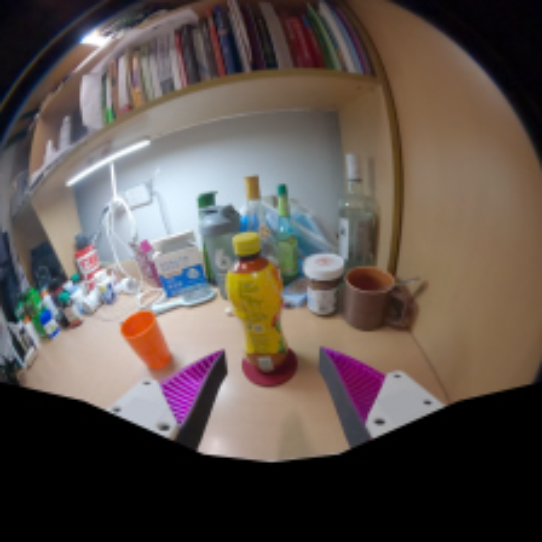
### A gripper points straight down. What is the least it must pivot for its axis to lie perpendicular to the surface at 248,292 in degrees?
Roughly 79 deg

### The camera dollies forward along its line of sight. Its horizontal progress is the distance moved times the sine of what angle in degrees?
Roughly 62 deg

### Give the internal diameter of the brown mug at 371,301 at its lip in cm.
Roughly 9.2 cm

